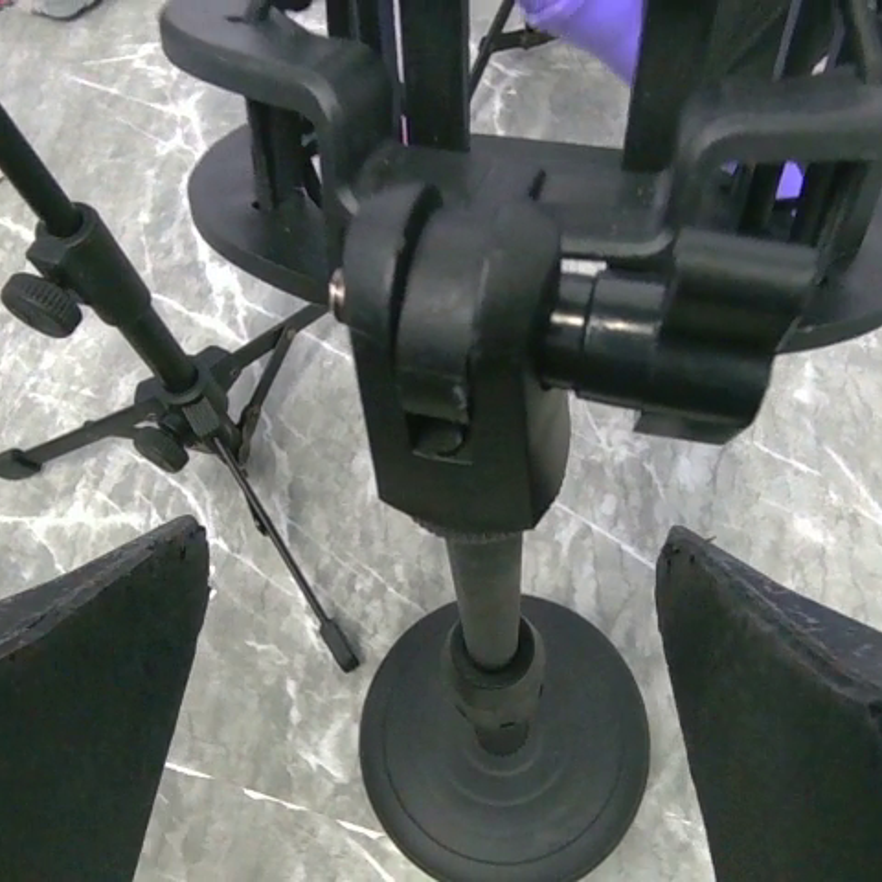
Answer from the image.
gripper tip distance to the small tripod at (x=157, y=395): 8.0 in
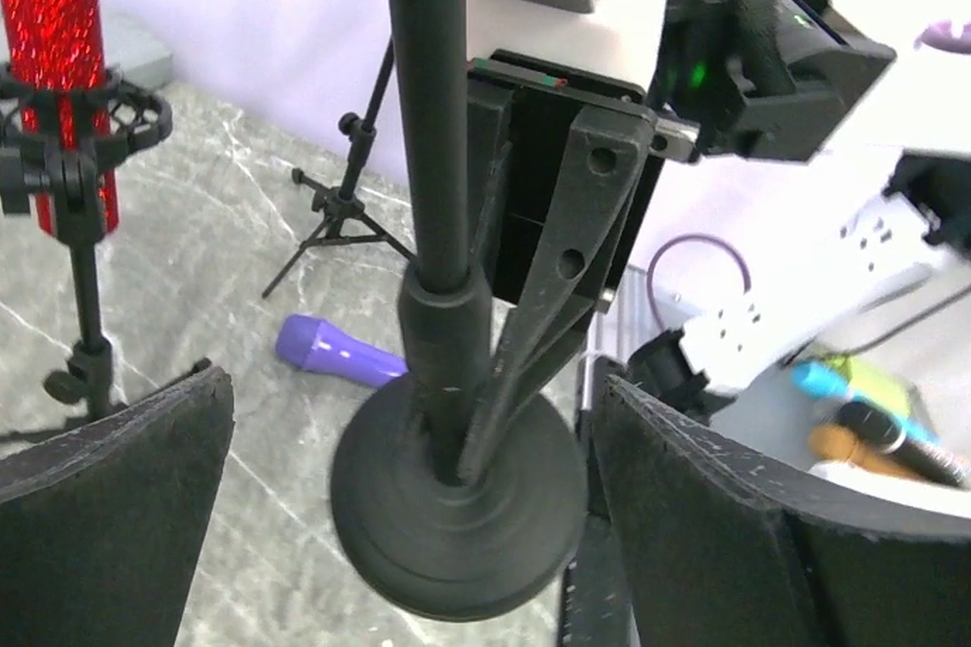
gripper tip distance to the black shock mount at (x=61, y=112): 9.5 in
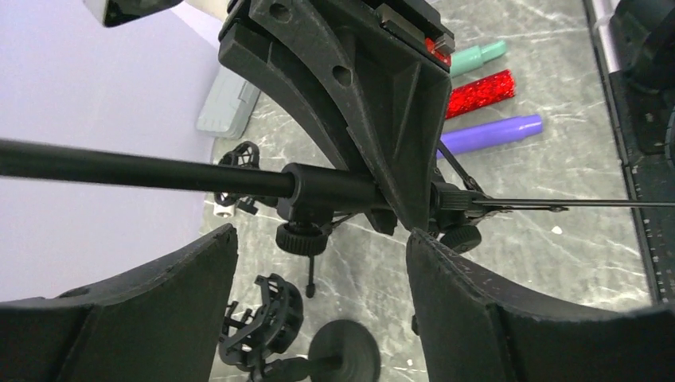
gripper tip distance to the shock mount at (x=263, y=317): 9.2 in
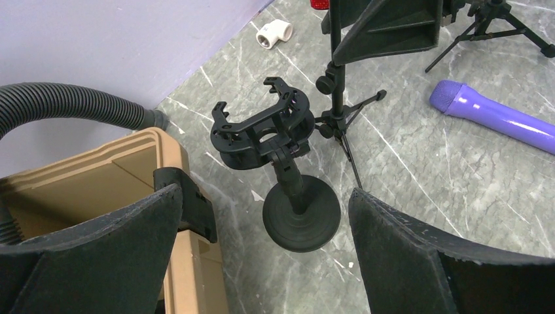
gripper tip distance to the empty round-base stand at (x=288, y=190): 5.7 in
